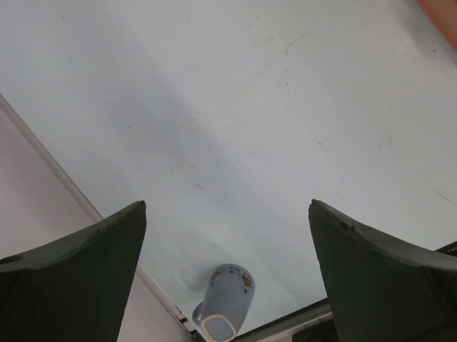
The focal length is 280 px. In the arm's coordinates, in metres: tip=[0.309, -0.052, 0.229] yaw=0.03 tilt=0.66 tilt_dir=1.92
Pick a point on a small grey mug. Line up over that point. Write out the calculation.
Small grey mug: pixel (221, 313)
Spot straight below the gripper: (270, 144)
Offset right in the image: about -0.045 m
Offset up in the image: about -0.201 m
Image right, in the arm's axes = (cos(yaw), sin(yaw)) = (cos(0.03), sin(0.03)) = (1.000, 0.030)
Image up, in the arm's axes = (-sin(yaw), cos(yaw)) = (-0.030, 1.000)
Move = offset right * image right + offset up * image up = -0.045 * (1.000, 0.030) + (-0.201) * (-0.030, 1.000) = (-0.039, -0.202) m
Goal = tip + move = (0.309, -0.052) + (-0.039, -0.202) = (0.270, -0.254) m
Distance to move = sqrt((-0.039)^2 + (-0.202)^2) = 0.206 m
Lined up already (within 0.02 m)? 0.206 >= 0.02, so no
